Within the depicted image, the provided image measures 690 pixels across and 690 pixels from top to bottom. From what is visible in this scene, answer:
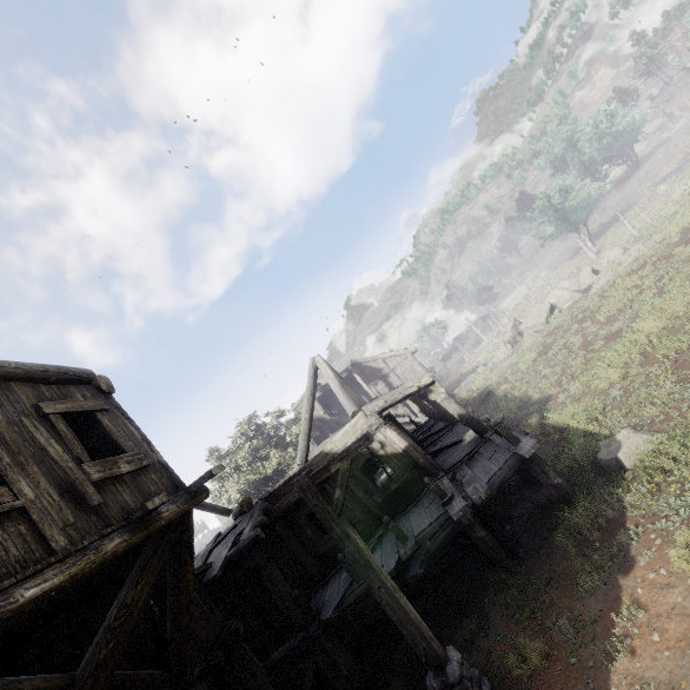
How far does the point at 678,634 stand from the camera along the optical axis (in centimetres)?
491

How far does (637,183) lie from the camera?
6177 centimetres

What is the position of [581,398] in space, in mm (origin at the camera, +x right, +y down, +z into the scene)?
(8328, 1916, 13485)

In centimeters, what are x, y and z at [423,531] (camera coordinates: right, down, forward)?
(195, 466, 934)

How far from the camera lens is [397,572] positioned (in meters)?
9.42

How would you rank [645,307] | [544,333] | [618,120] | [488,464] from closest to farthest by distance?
[488,464]
[645,307]
[544,333]
[618,120]

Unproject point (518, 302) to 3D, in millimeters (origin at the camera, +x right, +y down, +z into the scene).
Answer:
(30121, -7344, 66389)

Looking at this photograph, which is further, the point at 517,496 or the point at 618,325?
the point at 618,325

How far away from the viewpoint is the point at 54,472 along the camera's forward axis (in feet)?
15.3

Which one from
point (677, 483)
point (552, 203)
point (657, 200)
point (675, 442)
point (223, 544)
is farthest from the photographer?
point (552, 203)

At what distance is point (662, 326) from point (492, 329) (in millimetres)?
56491

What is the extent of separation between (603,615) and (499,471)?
3.58m

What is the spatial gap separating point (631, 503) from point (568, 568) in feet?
5.90

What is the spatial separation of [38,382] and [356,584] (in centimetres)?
833

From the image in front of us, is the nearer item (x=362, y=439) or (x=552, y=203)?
(x=362, y=439)

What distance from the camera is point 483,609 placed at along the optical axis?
8.38 meters

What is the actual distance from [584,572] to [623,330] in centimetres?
1136

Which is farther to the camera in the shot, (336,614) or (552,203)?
(552,203)

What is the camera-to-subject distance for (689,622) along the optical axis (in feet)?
16.2

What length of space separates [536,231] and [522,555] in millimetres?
55532

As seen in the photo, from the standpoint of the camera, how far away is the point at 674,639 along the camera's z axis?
4900mm

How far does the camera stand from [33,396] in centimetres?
534

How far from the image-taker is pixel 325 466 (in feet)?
20.3
